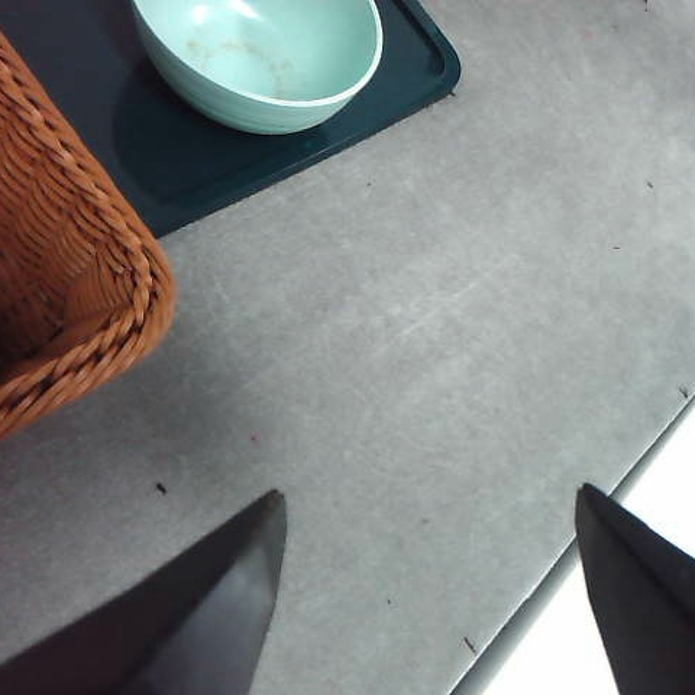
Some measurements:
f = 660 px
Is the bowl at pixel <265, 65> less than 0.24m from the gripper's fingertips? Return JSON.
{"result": false}
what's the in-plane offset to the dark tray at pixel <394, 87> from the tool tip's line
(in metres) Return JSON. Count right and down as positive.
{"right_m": -0.025, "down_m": -0.079}
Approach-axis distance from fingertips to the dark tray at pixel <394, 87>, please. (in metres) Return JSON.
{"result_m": 0.333}
